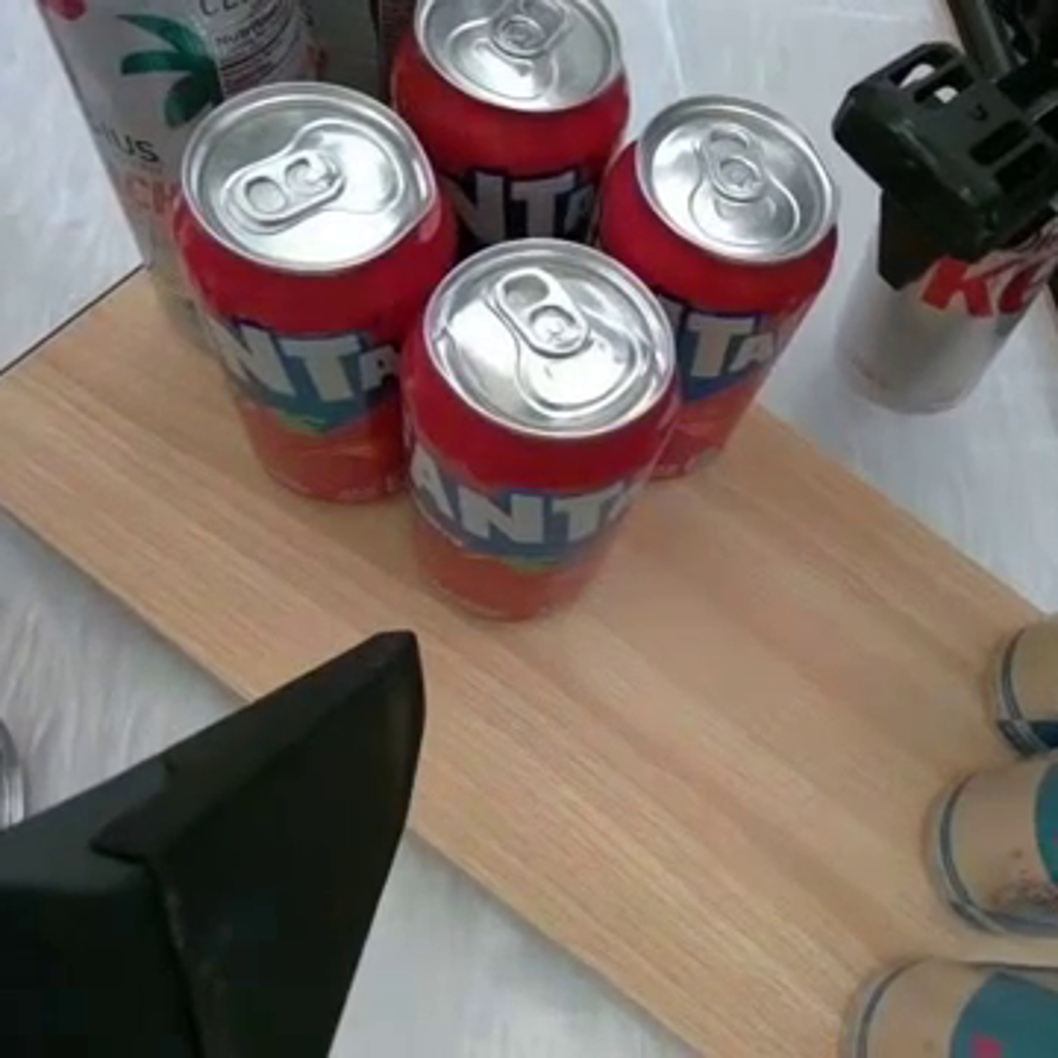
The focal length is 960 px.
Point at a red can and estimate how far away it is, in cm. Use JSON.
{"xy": [721, 207], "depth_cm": 24.3}
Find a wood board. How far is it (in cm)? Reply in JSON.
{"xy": [700, 739], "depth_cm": 31.5}
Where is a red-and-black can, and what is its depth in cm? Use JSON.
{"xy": [506, 69], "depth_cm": 24.5}
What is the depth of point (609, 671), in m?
0.32
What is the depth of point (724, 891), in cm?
29.9
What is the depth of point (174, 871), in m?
0.06
